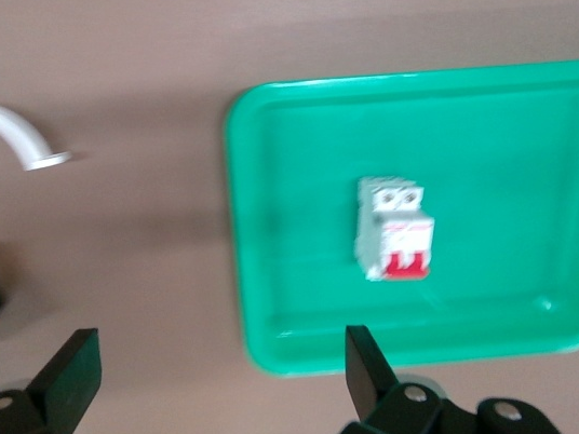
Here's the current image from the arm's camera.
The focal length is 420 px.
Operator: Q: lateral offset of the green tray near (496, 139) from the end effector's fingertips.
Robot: 21.9 centimeters right.
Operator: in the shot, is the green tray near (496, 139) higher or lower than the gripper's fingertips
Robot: Higher.
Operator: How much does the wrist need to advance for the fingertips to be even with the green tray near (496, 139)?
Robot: 19.2 centimeters.
